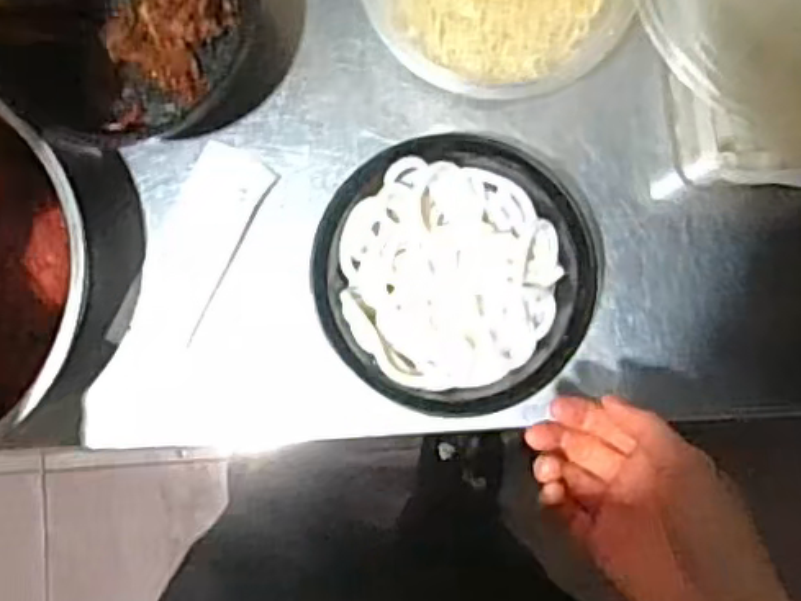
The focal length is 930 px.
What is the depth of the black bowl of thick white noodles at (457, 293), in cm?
58.7
